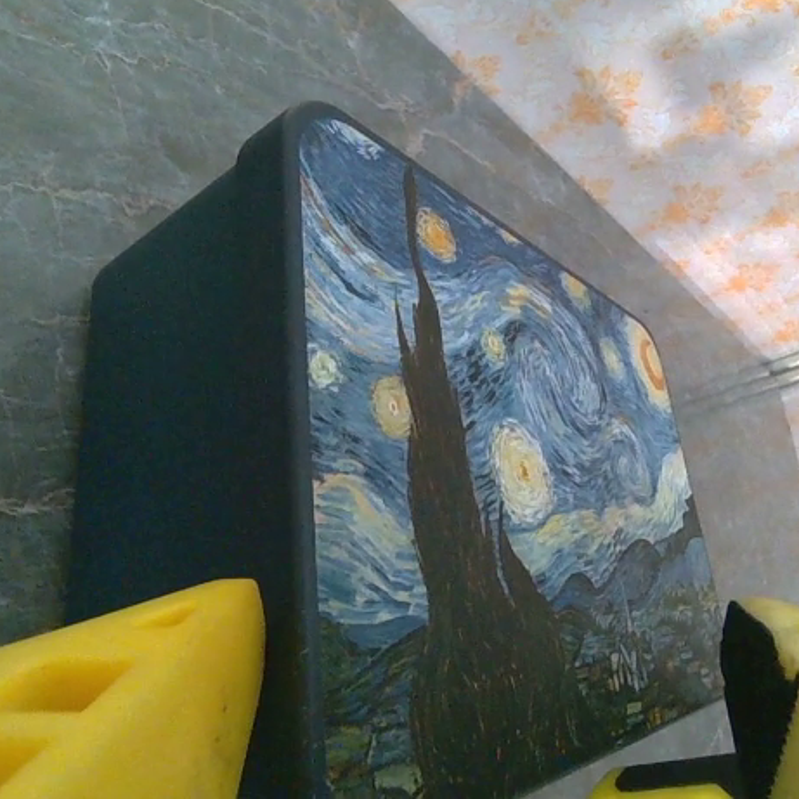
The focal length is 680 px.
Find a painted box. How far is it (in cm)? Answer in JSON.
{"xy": [359, 404], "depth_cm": 11.6}
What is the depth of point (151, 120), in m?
0.20
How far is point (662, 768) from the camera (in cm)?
17.0
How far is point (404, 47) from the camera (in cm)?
33.4
